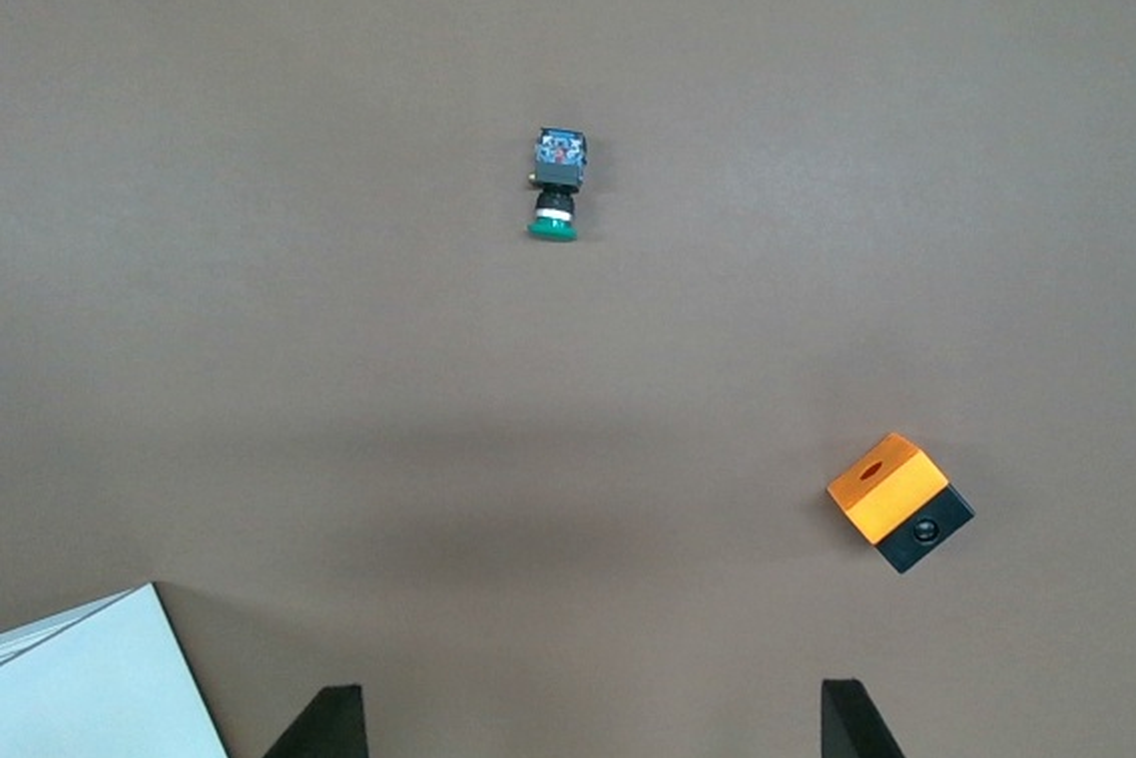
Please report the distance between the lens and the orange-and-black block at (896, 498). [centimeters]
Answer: 56.3 cm.
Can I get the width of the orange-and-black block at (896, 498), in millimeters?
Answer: 71 mm.
